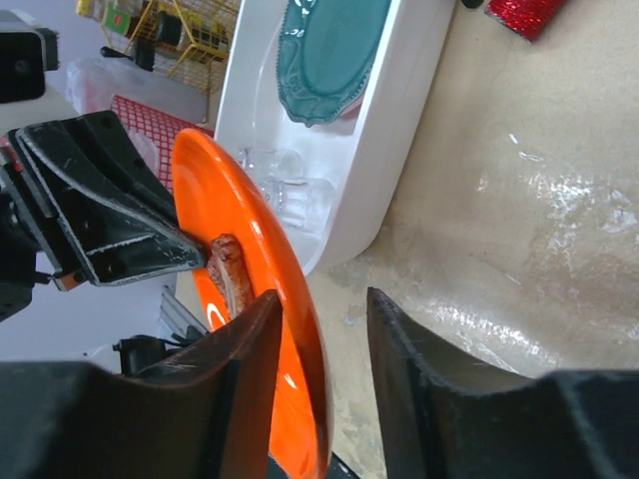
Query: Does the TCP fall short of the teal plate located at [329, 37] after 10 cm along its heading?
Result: yes
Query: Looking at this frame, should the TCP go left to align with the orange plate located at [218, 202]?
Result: yes
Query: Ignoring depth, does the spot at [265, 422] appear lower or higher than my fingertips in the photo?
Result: In the photo, the spot at [265, 422] appears lower than the fingertips.
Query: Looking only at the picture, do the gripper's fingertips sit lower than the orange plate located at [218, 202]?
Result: Yes.
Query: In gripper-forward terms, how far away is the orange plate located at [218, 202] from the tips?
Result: The axial distance from the jaws to the orange plate located at [218, 202] is 4.9 cm.
